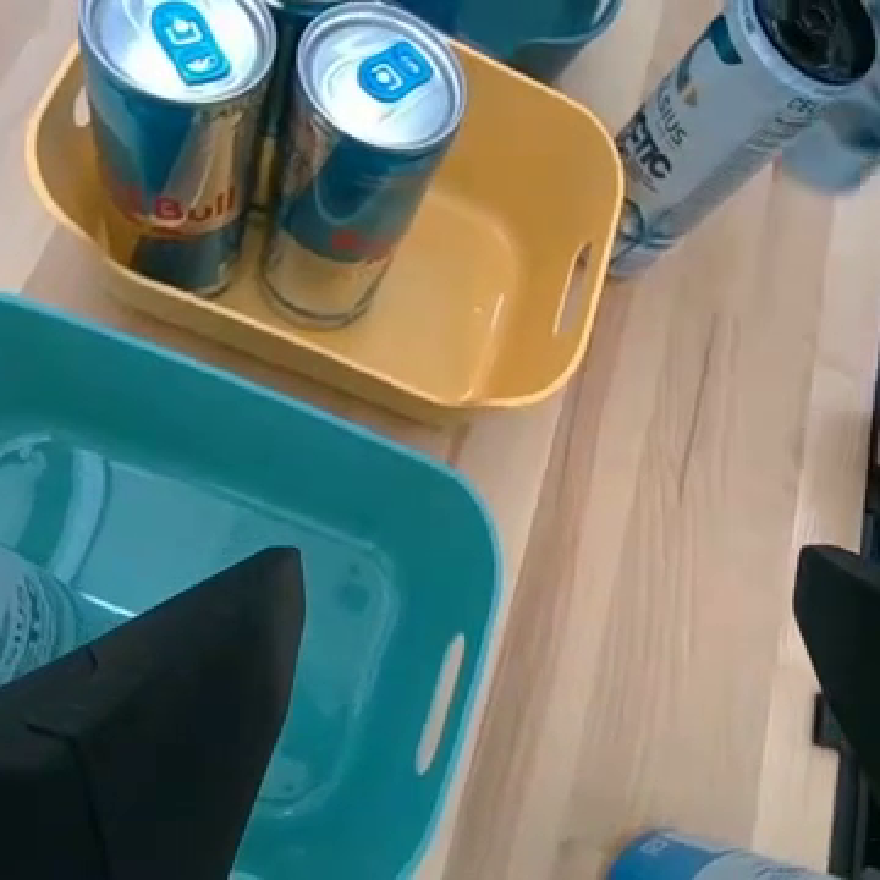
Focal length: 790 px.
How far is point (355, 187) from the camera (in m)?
0.248
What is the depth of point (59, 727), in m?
0.060
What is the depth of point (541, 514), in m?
0.366
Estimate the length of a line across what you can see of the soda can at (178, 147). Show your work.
Real span ≈ 4.8 cm
Edge pixels: (99, 147), (257, 147)
Span in pixels = 257 - 99 = 158 px
